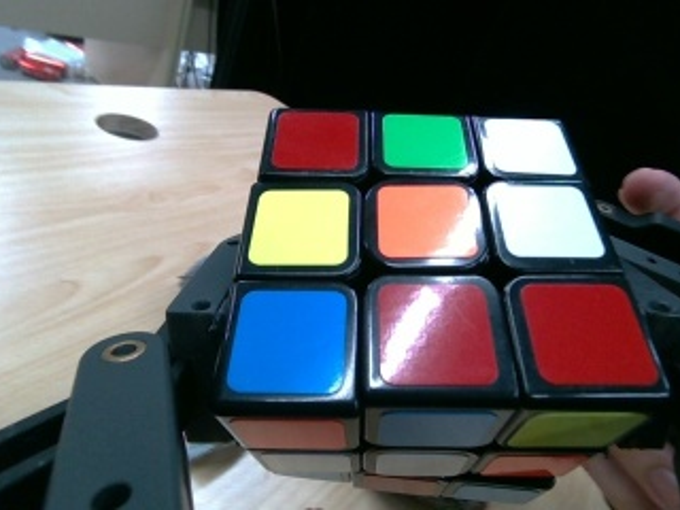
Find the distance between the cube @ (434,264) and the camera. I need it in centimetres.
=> Around 7.7 centimetres.
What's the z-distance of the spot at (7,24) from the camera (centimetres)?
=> I'd estimate 131.7 centimetres.
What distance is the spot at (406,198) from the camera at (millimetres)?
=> The camera is 85 millimetres from the spot at (406,198).
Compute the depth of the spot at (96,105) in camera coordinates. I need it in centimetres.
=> I'd estimate 41.5 centimetres.
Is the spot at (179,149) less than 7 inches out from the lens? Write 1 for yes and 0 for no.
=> 0
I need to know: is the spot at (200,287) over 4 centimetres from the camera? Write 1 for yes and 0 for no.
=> 1
